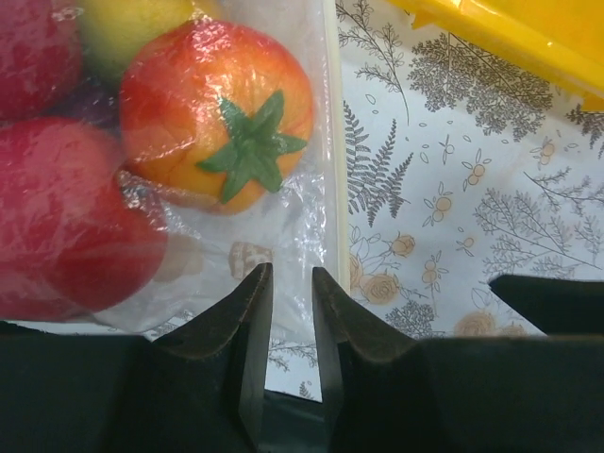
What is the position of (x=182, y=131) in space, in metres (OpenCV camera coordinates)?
(-0.039, -0.035, 0.130)

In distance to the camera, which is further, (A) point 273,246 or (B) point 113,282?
(A) point 273,246

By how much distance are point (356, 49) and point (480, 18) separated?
76mm

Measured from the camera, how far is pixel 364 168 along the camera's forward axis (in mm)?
264

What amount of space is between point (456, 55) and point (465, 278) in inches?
6.87

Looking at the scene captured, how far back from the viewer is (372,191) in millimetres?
270

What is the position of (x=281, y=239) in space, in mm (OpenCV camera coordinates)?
(-9, 7, 266)

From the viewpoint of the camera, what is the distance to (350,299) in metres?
0.104

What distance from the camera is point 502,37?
0.627 feet

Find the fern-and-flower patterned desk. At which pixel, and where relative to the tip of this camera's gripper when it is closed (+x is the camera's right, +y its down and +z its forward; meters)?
(472, 189), offset (0.139, -0.050, 0.136)

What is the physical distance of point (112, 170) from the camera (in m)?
0.124

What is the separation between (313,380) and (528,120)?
26.8cm

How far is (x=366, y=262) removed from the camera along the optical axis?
288mm

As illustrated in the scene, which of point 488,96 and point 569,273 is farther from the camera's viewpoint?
point 569,273

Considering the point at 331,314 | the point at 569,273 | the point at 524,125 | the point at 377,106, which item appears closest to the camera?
the point at 331,314

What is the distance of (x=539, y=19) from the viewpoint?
0.252 m

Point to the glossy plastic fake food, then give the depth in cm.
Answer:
[216,109], 13.1 cm

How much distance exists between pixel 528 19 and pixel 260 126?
229mm

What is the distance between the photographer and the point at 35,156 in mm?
114
